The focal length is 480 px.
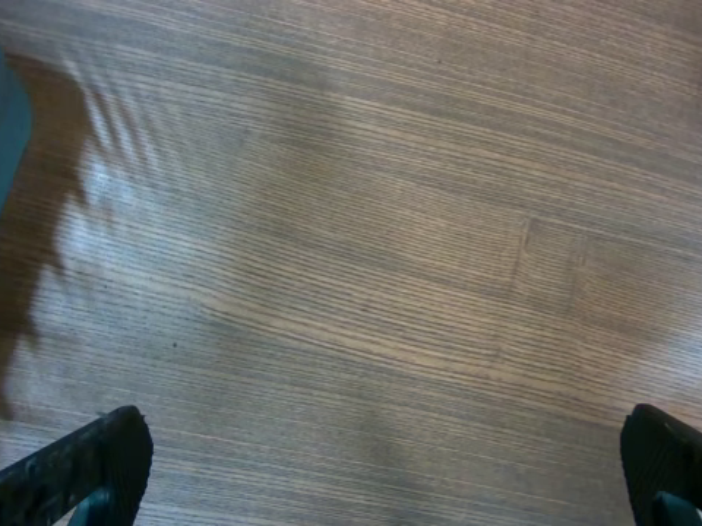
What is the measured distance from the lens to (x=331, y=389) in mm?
247

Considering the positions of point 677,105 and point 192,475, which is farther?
point 677,105

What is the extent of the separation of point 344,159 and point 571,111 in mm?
140

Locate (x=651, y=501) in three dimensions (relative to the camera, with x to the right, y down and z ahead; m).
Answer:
(0.054, 0.043, 0.081)

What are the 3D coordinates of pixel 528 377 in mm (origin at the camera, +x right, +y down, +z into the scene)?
(98, 63, 253)

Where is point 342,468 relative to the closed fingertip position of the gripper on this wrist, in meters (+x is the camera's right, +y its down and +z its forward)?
(-0.011, 0.071, 0.147)

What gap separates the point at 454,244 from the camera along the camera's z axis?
0.852 feet

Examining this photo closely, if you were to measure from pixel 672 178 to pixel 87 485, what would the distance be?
31.8 centimetres

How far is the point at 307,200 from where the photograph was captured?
0.258 m

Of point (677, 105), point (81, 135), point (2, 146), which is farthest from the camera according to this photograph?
point (677, 105)

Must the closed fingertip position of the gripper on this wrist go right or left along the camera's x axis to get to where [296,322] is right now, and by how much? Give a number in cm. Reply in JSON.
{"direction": "left", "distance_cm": 3.5}

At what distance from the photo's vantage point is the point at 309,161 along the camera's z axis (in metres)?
0.261

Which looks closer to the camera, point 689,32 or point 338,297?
point 338,297

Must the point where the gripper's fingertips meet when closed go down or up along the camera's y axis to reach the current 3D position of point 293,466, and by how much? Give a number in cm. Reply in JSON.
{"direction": "down", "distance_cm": 6.9}

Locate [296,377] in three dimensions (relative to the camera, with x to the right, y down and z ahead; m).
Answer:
(-0.028, 0.059, 0.247)

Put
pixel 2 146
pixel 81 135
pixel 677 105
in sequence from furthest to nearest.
pixel 677 105
pixel 81 135
pixel 2 146

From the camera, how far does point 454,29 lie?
0.902 ft

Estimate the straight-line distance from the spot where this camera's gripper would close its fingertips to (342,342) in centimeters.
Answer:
15.6

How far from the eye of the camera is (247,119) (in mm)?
262

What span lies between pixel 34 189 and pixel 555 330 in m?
0.284

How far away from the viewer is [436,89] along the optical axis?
0.885 ft

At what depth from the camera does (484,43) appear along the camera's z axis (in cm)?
27.5

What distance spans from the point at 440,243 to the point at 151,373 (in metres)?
0.163

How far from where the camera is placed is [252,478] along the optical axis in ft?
0.786

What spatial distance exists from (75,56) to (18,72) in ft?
0.094

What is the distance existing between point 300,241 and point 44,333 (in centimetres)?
13.2
